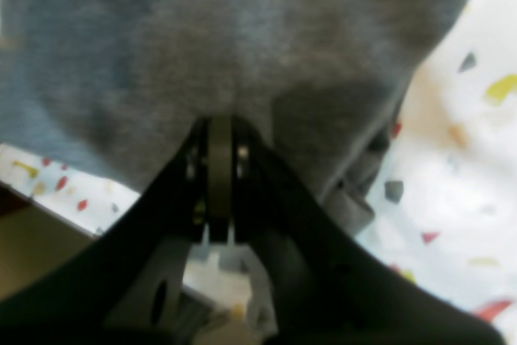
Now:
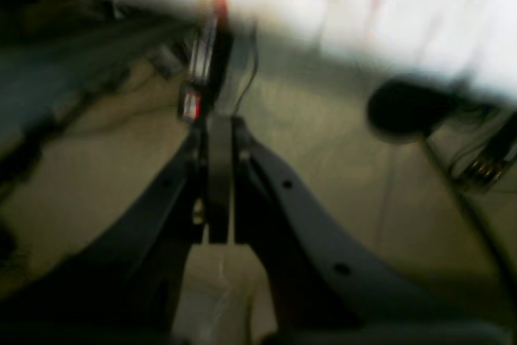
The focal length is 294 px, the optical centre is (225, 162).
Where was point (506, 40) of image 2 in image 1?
out of view
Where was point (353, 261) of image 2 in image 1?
on the gripper
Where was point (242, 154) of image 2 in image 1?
on the gripper
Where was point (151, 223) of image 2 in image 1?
on the gripper
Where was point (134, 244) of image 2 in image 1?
on the gripper
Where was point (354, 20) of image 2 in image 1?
out of view
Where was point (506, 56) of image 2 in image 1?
out of view
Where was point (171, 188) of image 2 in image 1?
on the gripper
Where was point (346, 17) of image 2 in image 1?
out of view
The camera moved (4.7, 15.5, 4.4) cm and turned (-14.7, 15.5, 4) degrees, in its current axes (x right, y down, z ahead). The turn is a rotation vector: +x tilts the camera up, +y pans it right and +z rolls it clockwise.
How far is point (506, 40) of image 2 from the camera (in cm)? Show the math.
Same point in image 1: out of view, so can't triangulate
Estimated depth: about 12.9 cm
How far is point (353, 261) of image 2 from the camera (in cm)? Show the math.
Same point in image 1: it moves with the camera, so can't triangulate
Estimated depth: about 5.8 cm
